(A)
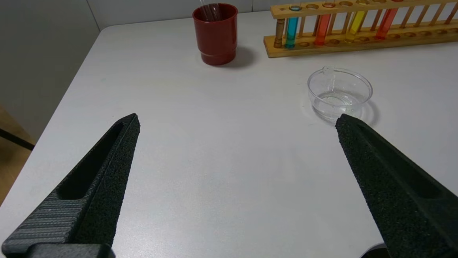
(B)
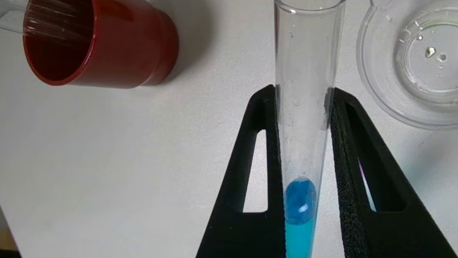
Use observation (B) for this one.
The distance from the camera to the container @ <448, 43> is 21.2 cm.
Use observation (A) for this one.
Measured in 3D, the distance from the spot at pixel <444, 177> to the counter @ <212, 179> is 28.0 cm.
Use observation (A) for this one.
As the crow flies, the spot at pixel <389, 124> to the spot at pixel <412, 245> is 35.1 cm.
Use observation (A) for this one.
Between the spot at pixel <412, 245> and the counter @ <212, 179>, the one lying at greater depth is the counter @ <212, 179>.
